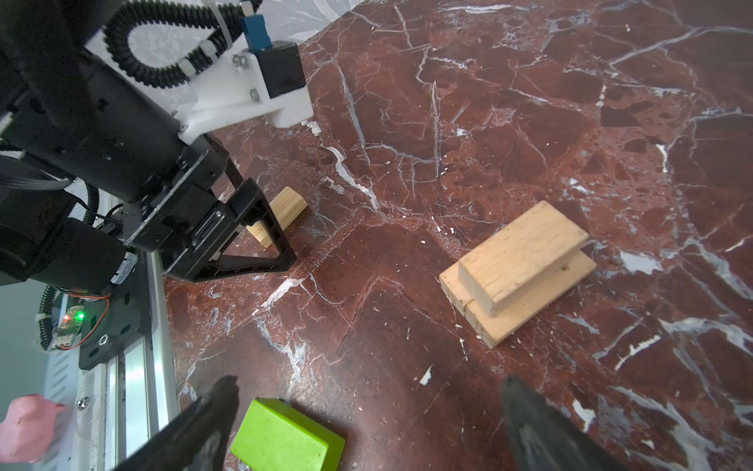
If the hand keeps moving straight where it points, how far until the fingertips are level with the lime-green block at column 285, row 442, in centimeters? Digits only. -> 2.9
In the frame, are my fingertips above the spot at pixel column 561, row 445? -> yes
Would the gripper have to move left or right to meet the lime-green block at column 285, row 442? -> left
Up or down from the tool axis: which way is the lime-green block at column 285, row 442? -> down
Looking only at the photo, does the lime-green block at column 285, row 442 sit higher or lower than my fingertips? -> lower
